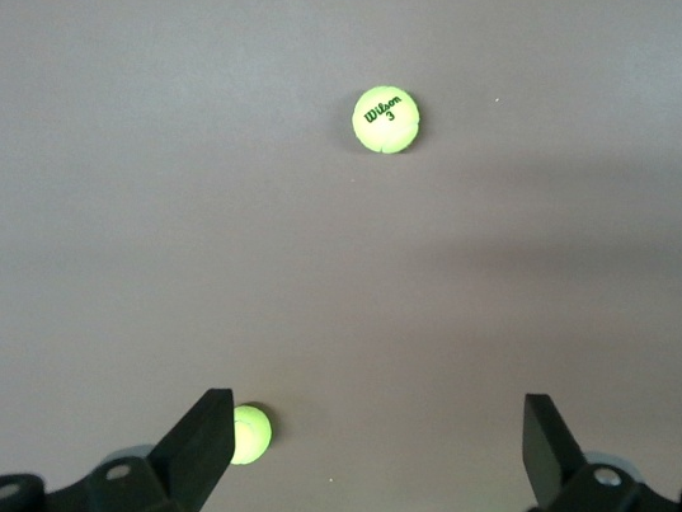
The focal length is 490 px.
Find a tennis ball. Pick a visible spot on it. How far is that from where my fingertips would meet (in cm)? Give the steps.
Where the fingertips would meet: at (379, 421), depth ≈ 16.4 cm
Tennis ball: at (385, 114), depth ≈ 48.4 cm
Ahead = object depth − fingertip depth = 48.4 − 16.4 = 32.0 cm
Right of the fingertips ≈ -1.4 cm
Down from the fingertips ≈ -18.1 cm
Straight-line distance = √(ahead² + right² + down²) = √(32.0² + (-1.4)² + (-18.1)²) = 36.8 cm
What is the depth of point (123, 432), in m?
0.642
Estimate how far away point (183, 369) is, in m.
0.620
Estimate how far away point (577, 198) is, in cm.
56.3
